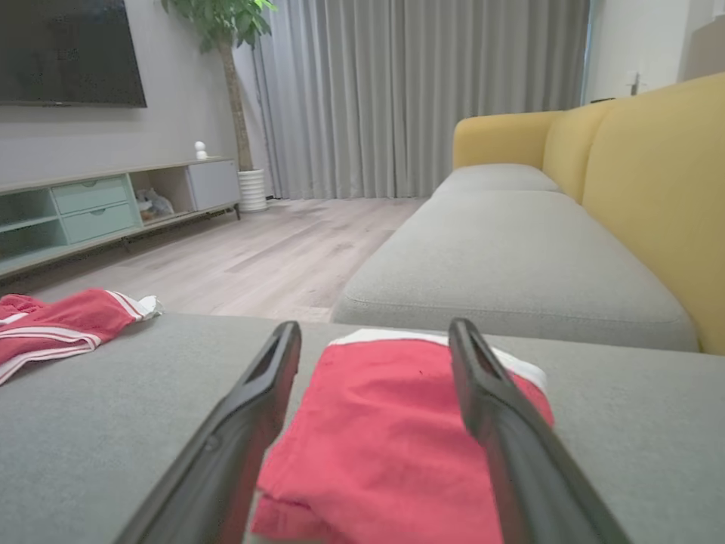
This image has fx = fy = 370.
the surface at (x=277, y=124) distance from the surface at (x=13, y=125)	2.33 m
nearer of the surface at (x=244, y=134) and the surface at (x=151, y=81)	the surface at (x=151, y=81)
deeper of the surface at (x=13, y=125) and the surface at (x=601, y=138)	the surface at (x=13, y=125)
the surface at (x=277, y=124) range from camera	3.92 m
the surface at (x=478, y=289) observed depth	0.59 m
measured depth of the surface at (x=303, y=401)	0.27 m
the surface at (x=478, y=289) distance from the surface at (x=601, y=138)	1.00 m
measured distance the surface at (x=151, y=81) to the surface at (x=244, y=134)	0.80 m
